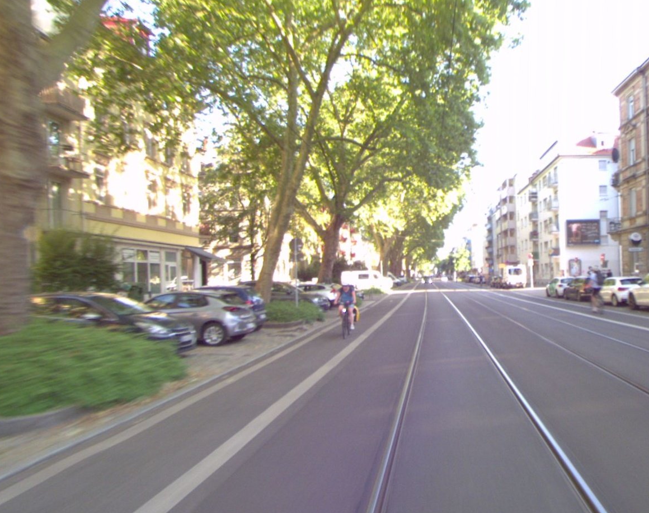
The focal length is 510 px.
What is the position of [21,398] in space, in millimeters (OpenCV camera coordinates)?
(-3494, 1737, 7025)

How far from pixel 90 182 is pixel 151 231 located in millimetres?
5863

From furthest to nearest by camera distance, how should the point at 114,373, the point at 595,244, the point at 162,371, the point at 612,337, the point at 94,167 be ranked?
the point at 595,244 → the point at 94,167 → the point at 612,337 → the point at 162,371 → the point at 114,373

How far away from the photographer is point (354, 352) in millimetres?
11876

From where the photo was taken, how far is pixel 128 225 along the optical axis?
1270 inches

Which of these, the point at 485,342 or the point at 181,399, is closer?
the point at 181,399

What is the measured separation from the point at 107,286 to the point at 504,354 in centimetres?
1845

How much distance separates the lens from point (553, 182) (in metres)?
55.8

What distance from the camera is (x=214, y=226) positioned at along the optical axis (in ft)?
163

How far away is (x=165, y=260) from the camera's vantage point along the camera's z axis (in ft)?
118

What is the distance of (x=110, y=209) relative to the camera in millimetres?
30831

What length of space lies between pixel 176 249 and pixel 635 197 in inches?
1271

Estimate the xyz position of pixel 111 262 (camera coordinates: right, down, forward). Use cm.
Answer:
(-827, 33, 2330)

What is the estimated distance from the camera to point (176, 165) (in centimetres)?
3823

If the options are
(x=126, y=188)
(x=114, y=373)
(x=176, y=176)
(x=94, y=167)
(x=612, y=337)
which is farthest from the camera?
(x=176, y=176)

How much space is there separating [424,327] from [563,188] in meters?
43.2

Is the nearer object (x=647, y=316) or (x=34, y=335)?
(x=34, y=335)

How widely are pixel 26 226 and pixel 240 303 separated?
21.9ft

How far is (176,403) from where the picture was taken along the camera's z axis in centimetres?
840

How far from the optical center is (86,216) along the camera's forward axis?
28736 mm

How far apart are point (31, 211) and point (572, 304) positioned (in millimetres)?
24307

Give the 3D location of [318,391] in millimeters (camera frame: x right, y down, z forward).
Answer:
(-9, 2091, 7992)

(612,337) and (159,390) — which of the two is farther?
(612,337)
